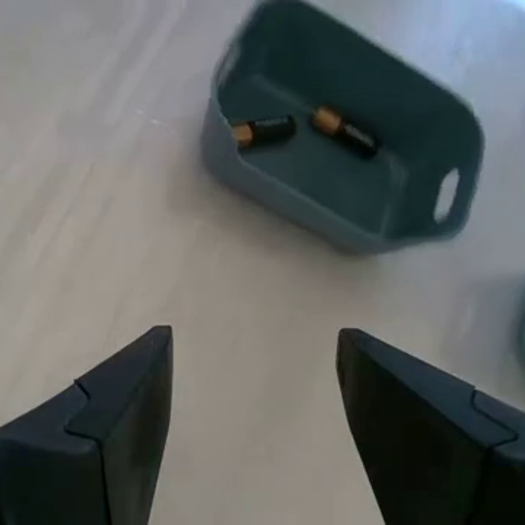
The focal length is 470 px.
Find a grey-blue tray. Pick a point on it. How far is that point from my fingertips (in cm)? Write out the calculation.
Where the fingertips would meet: pixel (241, 351), depth ~ 11.0 cm
Grey-blue tray: pixel (413, 185), depth ~ 31.0 cm
Ahead = object depth - fingertip depth = 31.0 - 11.0 = 20.0 cm
Right of the fingertips ~ 13.2 cm
Down from the fingertips ~ -7.3 cm
Straight-line distance = sqrt(ahead**2 + right**2 + down**2) = sqrt(20.0**2 + 13.2**2 + (-7.3)**2) = 25.1 cm
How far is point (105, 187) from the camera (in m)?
0.27
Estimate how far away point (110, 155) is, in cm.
27.6
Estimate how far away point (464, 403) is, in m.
0.07
